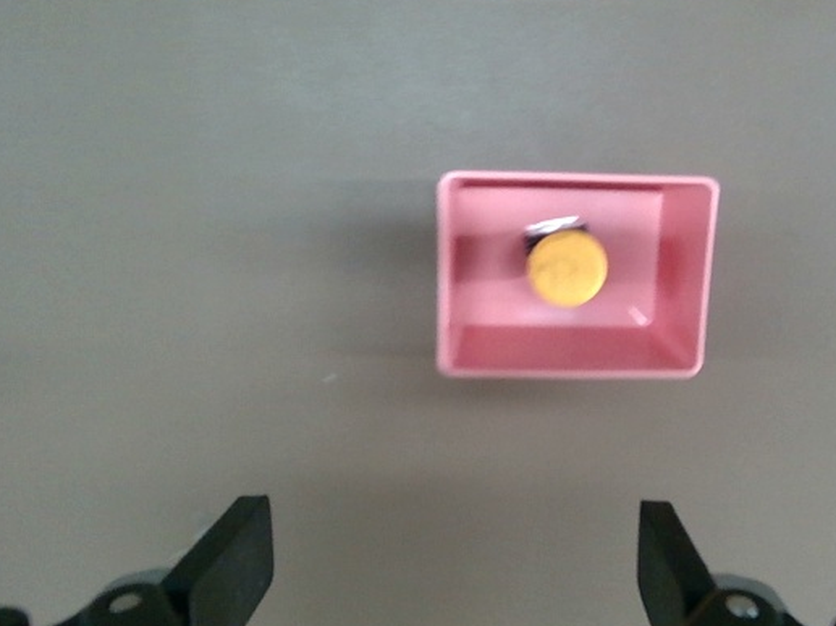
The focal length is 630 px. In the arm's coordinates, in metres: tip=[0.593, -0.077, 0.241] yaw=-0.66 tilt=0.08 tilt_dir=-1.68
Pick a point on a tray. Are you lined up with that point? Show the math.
Tray: pixel (468, 353)
Where the gripper would land: (465, 313)
Offset right in the picture: about 0.002 m
Offset up in the picture: about -0.014 m
Picture right, in the arm's axes = (cos(yaw), sin(yaw)) = (cos(-0.66), sin(-0.66)) = (0.790, -0.613)
Picture up, in the arm's axes = (-sin(yaw), cos(yaw)) = (0.613, 0.790)
Move = offset right * picture right + offset up * picture up = 0.002 * (0.790, -0.613) + (-0.014) * (0.613, 0.790) = (-0.007, -0.012) m
Target = tip + move = (0.593, -0.077) + (-0.007, -0.012) = (0.586, -0.089) m
Length of the move = sqrt((-0.007)^2 + (-0.012)^2) = 0.014 m
Lined up (within 0.02 m)? 0.014 < 0.02, so yes
